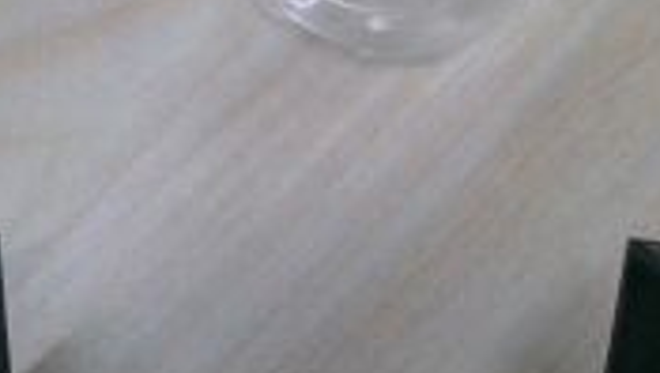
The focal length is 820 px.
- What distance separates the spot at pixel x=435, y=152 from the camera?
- 12.4 cm.
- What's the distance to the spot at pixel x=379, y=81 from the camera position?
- 13.0 cm.
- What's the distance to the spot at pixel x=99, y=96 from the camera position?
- 12.5 cm.
